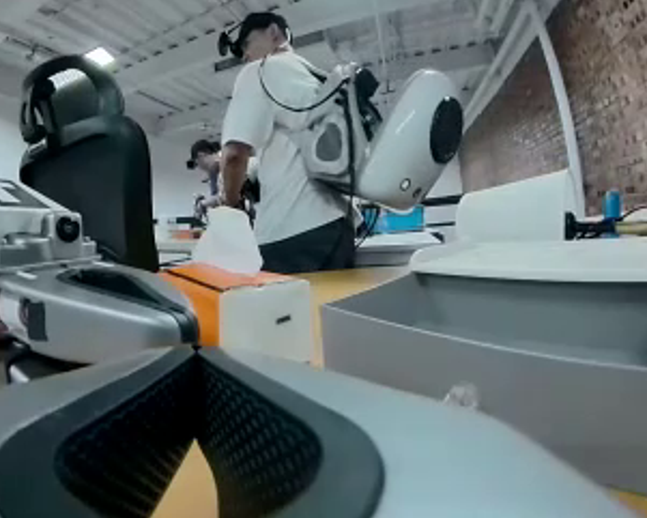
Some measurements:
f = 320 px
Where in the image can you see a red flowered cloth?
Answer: I can't find the red flowered cloth in this picture.
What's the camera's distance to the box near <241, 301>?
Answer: 13.0 in
